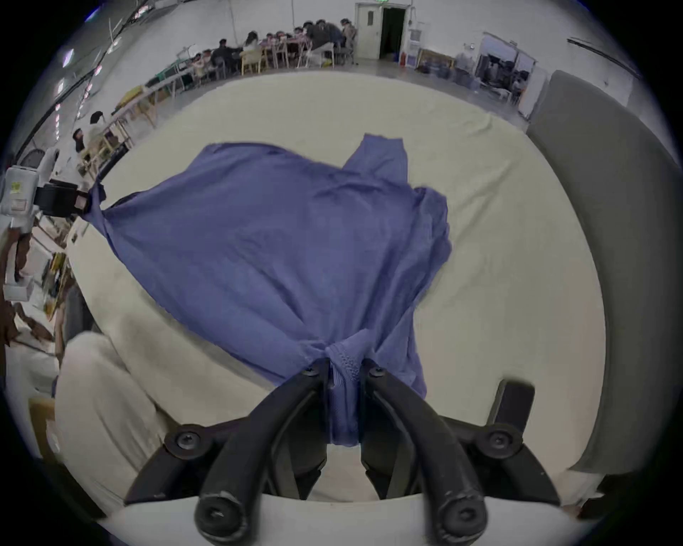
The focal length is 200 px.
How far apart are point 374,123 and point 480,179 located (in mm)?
289

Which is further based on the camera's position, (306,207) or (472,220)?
(472,220)

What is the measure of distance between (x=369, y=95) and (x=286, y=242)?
27.90 inches

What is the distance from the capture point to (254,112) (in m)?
0.471

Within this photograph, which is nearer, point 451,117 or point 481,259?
point 481,259

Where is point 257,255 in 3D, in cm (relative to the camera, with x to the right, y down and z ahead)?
(-10.5, -2.2, 23.9)

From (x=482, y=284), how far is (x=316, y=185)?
0.273 m

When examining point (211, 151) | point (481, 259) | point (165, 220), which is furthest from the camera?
point (211, 151)

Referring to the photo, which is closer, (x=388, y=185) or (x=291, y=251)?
(x=291, y=251)

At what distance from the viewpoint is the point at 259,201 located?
0.708 feet

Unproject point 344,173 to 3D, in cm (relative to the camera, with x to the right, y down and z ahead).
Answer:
(0.4, -16.3, 30.6)

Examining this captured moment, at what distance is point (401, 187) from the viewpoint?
0.997ft

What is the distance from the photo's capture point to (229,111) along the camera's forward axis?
0.502 m

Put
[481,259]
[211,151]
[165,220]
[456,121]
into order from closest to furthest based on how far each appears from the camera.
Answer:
[165,220]
[481,259]
[211,151]
[456,121]

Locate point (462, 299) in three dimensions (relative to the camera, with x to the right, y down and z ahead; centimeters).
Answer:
(16.8, 3.6, 24.7)

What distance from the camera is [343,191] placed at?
0.936 feet

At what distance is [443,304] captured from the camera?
0.239m

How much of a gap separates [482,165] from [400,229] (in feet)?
1.135

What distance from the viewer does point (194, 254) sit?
24.3 centimetres

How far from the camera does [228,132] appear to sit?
41.6cm

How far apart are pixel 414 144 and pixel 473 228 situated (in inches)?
9.46

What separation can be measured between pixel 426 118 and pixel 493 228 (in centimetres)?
42.5

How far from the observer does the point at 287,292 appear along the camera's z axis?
0.220 metres
